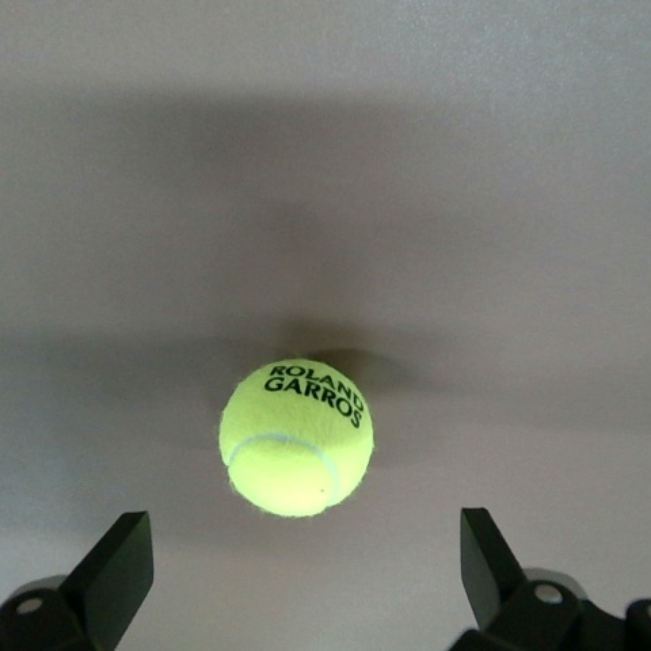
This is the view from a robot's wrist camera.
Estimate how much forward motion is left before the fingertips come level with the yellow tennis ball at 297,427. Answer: 4.1 centimeters.
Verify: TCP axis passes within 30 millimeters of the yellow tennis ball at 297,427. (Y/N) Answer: Y.
